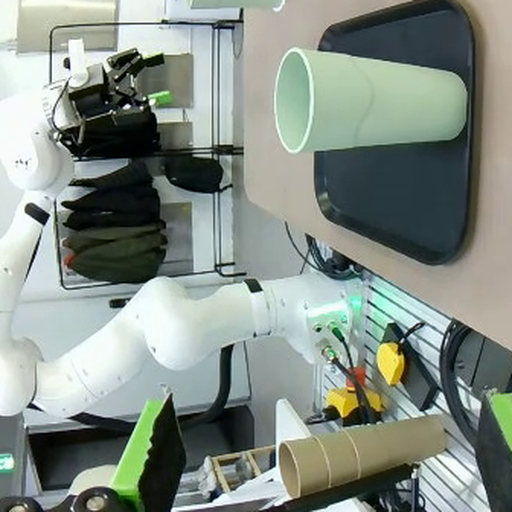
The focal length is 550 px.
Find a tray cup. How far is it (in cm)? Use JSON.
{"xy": [375, 104], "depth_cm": 42.7}
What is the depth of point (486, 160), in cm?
46.2
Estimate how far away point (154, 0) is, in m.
3.905
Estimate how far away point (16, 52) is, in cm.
369.4
